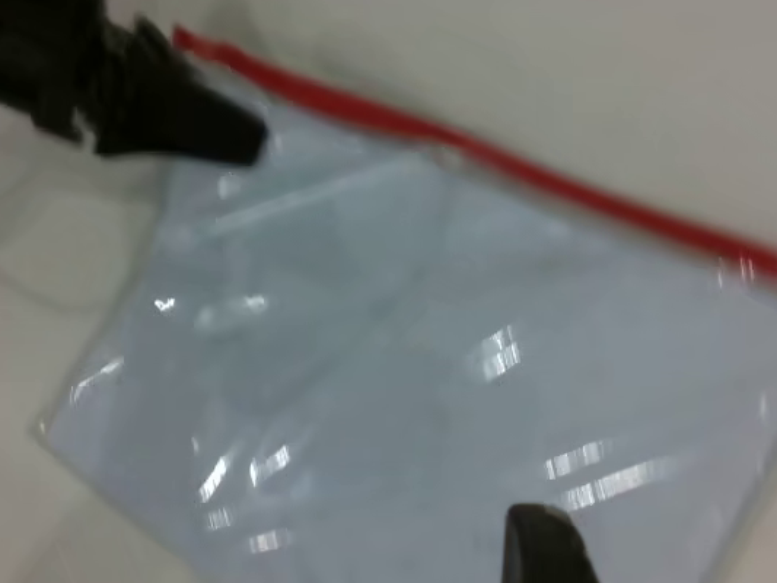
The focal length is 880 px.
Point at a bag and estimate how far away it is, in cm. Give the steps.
Location: (420, 360)
Opposite edges: (115, 309), (726, 548)
Apparent size = sqrt((726 - 115)^2 + (548 - 309)^2) = 656 px
True size: about 28.2 cm
Distance from the camera = focal length * true size / apparent size = 880 * 28.2 / 656 = 37.8 cm
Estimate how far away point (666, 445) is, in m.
0.310
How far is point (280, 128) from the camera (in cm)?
43.0
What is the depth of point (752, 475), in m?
0.296
